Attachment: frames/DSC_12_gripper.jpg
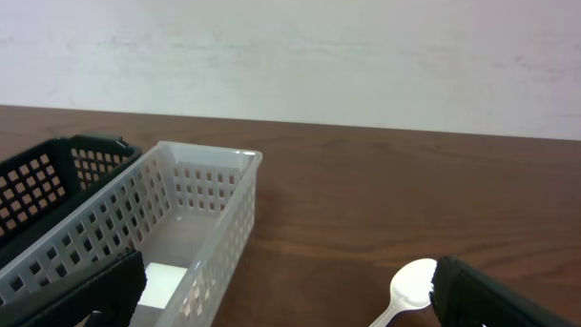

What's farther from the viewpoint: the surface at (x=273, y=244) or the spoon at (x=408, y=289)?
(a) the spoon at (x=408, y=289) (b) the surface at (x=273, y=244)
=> b
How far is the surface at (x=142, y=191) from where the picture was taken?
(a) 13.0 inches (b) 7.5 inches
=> a
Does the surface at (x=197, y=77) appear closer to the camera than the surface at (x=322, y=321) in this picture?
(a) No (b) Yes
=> a
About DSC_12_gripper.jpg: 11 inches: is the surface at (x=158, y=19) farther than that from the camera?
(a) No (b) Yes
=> b
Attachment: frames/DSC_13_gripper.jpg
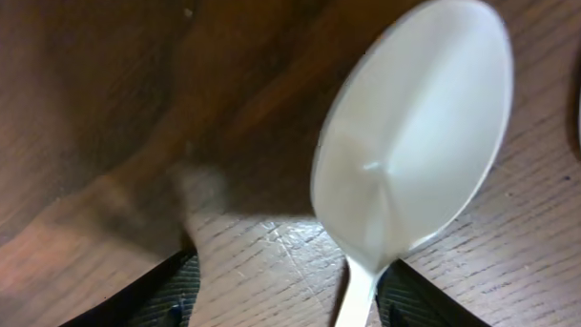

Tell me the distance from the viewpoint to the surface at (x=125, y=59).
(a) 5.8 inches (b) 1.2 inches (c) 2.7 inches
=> c
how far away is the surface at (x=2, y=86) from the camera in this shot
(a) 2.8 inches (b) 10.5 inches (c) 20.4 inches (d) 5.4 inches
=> a
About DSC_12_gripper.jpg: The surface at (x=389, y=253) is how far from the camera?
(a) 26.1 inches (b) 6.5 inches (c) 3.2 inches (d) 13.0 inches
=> d
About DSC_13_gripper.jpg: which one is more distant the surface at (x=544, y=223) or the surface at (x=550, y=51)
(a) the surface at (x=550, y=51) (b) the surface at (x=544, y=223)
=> b
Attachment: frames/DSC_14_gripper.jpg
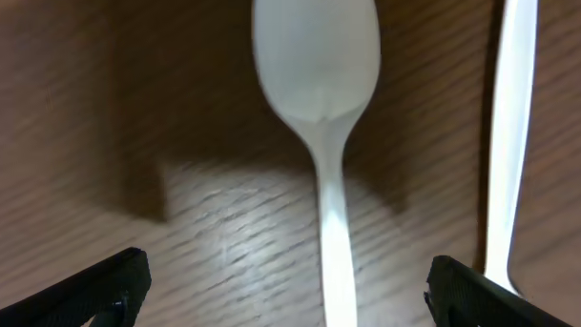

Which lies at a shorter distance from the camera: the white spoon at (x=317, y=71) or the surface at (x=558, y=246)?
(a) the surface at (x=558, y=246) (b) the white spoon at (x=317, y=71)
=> b
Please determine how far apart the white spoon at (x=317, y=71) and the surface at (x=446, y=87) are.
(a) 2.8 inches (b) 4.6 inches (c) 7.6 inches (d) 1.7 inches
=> d
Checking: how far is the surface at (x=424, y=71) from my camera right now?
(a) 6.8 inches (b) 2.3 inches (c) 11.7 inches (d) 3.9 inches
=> d
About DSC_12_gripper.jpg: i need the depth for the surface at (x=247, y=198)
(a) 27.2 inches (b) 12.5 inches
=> b
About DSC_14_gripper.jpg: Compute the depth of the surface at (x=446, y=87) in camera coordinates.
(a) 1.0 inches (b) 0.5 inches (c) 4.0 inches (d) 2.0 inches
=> c
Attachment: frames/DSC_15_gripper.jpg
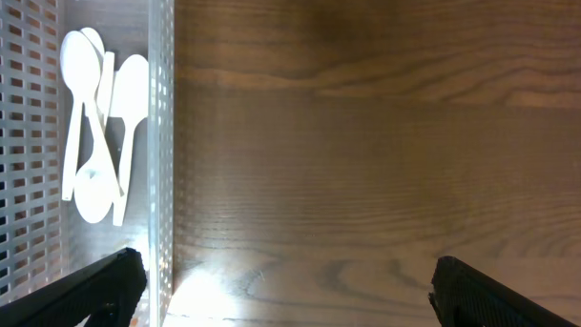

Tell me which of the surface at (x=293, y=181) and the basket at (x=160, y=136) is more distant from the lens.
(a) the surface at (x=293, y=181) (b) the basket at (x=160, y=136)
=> a
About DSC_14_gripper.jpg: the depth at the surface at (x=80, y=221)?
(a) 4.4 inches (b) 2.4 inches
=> a
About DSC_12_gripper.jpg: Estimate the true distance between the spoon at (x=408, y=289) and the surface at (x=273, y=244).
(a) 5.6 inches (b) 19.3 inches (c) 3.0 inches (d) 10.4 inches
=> a
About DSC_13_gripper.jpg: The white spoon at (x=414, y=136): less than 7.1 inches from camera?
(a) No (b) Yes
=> b
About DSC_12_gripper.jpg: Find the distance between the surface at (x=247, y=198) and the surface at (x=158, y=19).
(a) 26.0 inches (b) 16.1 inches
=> b
